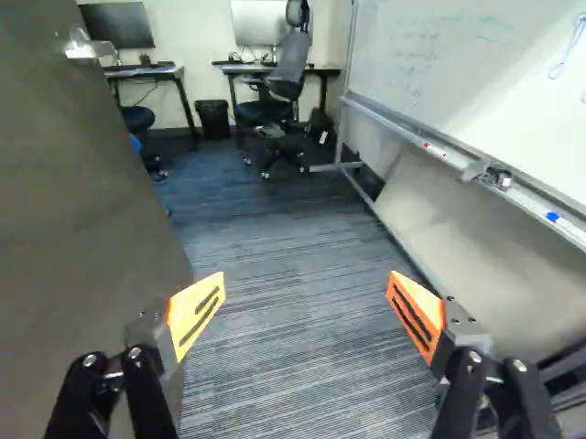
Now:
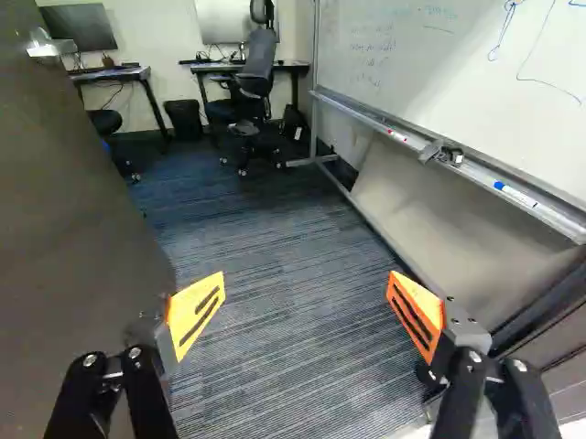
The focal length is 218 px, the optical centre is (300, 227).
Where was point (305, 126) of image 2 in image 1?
[331, 131]
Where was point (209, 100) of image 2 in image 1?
[238, 101]
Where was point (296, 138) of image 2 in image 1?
[321, 142]
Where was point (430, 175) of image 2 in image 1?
[468, 194]
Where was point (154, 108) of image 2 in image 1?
[185, 106]
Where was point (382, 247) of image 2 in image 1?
[406, 264]
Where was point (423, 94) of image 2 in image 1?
[469, 108]
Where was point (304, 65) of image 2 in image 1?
[335, 69]
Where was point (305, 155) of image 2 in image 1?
[329, 161]
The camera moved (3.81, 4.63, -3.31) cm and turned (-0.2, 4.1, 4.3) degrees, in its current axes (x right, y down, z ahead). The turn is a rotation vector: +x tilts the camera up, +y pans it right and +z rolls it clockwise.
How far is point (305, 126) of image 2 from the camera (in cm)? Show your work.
Match in image 1: (331, 131)
Lens distortion: small
With the camera's turn undone = (331, 131) rotated by (0.2, -4.1, -4.3) degrees = (308, 129)
Disparity in x = 308 − 305 = 3 px, too small to triangulate
Depth ≈ 274.6 cm
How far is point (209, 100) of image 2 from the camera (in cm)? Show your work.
Match in image 1: (238, 101)
Lens distortion: small
With the camera's turn undone = (238, 101) rotated by (0.2, -4.1, -4.3) degrees = (211, 103)
Disparity in y = 103 − 100 = 3 px, too small to triangulate
Depth ≈ 268.9 cm
